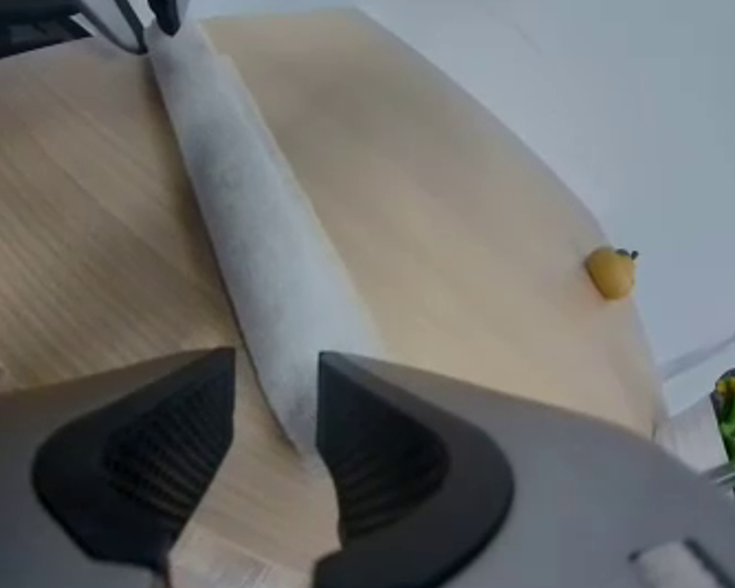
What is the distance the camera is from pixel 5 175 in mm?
86

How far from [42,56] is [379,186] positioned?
0.278 meters

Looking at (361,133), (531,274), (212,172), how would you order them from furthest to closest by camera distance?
(531,274)
(361,133)
(212,172)

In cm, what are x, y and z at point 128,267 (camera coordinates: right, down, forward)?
(-10.1, -0.6, 12.0)

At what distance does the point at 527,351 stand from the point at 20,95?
1.378 feet

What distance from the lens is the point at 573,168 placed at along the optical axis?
0.932 meters

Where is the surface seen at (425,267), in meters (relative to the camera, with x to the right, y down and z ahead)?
(0.045, -0.019, 0.264)

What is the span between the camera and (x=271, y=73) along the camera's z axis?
260 mm

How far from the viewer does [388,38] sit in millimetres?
661

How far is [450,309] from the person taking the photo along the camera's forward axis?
259mm

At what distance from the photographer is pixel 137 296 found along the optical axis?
11.9 centimetres

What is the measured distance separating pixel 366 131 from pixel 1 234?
31.8 cm

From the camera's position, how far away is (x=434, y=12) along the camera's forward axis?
0.681 m

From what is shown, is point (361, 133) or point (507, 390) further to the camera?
point (361, 133)

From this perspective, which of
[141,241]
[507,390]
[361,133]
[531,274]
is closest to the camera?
[141,241]

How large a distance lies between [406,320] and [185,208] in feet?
0.488

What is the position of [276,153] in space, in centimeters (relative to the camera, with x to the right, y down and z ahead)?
(-6.1, -9.6, 20.8)

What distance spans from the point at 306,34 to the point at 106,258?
0.440 m

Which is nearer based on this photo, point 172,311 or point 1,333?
point 1,333

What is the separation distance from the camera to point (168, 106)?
6.07 inches

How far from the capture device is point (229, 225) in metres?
0.148

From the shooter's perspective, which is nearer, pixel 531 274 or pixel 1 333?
pixel 1 333

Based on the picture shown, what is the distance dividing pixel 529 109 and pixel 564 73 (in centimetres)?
13.7
